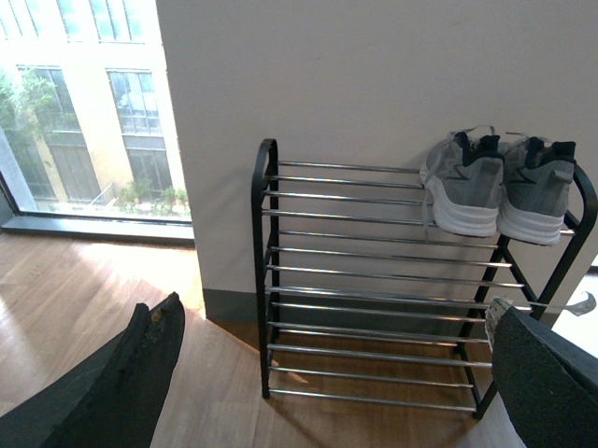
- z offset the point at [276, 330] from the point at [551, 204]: 476 mm
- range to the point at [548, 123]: 620 mm
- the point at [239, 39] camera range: 588 mm
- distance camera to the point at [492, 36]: 560 mm
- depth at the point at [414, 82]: 602 mm
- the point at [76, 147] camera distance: 1359 mm
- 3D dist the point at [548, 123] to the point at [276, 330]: 720 mm
